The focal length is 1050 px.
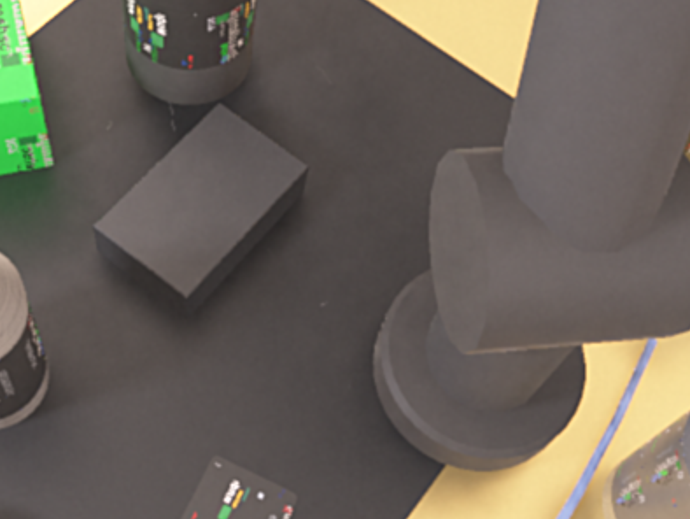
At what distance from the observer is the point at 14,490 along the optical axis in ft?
1.927

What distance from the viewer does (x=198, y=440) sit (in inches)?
24.16

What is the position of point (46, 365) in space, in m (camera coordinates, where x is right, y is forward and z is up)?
(-0.173, 0.607, -0.061)

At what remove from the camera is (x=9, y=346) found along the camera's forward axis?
520 millimetres

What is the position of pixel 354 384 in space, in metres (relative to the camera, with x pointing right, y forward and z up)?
(0.006, 0.642, -0.076)

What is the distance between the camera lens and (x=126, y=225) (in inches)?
24.77

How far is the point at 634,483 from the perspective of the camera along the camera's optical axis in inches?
23.02

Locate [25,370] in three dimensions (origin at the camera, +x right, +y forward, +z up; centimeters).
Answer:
(-17.0, 55.9, -5.9)

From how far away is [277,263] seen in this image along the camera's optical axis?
67.0 centimetres

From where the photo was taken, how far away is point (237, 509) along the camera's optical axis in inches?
23.58

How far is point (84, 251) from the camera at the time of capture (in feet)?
2.151

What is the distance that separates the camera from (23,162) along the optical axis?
665mm
